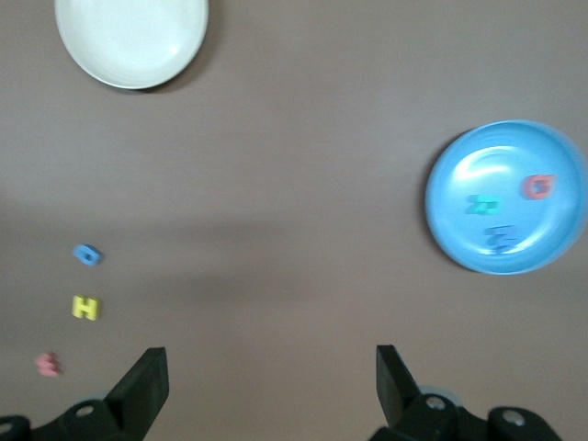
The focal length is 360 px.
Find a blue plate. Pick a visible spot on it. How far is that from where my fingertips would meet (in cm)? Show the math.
Where the fingertips would meet: at (272, 351), depth: about 16.4 cm
Blue plate: at (505, 202), depth: about 46.9 cm
Forward = object depth - fingertip depth = 46.9 - 16.4 = 30.5 cm
Right of the fingertips: about 29.0 cm
Down from the fingertips: about -8.6 cm
Distance = sqrt(forward^2 + right^2 + down^2) = sqrt(30.5^2 + 29.0^2 + (-8.6)^2) = 43.0 cm
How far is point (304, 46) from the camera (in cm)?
47.0
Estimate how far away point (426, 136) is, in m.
0.472
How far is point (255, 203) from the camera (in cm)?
49.7
